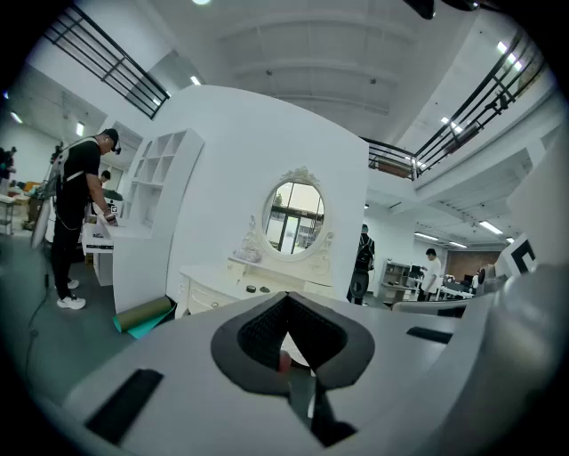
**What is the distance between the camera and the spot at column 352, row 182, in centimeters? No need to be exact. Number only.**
94

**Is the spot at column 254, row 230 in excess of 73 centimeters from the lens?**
yes

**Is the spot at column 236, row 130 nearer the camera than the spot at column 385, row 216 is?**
yes

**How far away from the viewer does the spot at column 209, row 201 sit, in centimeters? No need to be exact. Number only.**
112

